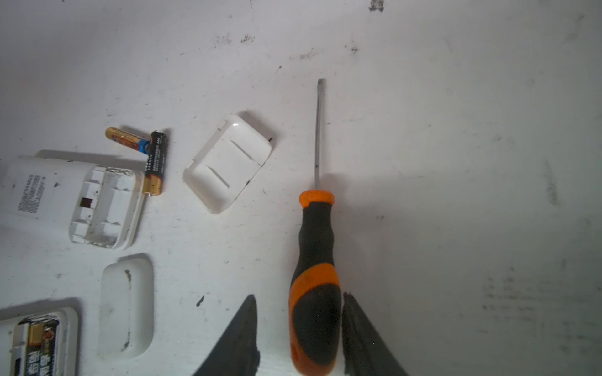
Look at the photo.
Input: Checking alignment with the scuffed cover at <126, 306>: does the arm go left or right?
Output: left
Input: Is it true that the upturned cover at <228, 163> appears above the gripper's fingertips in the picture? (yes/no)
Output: yes
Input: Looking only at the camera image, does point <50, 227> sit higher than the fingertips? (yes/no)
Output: yes
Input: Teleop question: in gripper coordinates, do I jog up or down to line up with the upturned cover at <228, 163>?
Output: up
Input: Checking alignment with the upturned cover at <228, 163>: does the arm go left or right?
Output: left
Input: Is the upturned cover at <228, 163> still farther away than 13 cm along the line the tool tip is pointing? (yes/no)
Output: no
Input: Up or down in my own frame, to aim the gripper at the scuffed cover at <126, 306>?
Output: down
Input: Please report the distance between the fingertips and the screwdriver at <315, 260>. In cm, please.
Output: 2.0
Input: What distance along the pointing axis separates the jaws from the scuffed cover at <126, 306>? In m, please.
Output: 0.024
